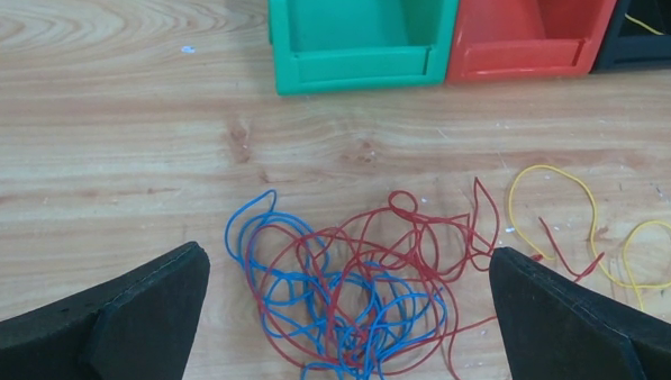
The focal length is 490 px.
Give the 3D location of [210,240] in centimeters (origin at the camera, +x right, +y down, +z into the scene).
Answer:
(-8.3, 3.4, 32.9)

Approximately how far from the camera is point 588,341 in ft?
0.28

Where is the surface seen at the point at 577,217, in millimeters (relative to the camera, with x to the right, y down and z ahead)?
(188, 21, 370)

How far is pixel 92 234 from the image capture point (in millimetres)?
319

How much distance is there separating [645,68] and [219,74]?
0.34 meters

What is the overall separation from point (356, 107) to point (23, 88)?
23.1 cm

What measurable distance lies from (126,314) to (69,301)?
0.47 inches

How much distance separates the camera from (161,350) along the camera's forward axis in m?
0.12

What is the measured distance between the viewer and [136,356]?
0.10m

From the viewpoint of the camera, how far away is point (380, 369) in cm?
31.9

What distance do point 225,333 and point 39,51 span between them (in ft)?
0.77

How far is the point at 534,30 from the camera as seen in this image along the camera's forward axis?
1.311 feet

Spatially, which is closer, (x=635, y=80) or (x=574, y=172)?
(x=574, y=172)

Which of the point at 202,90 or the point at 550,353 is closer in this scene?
the point at 550,353

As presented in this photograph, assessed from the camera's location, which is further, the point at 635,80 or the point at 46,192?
the point at 635,80

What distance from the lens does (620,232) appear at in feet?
1.22

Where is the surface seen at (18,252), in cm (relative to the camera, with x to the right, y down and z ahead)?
(-20.0, 3.9, 31.1)

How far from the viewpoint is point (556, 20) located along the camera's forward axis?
1.260ft

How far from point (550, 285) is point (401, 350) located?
235mm

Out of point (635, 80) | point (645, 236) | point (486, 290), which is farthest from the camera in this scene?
point (635, 80)

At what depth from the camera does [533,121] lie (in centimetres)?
38.4

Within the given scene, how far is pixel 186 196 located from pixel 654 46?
372 millimetres

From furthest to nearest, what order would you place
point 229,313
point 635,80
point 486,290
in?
point 635,80 > point 486,290 > point 229,313
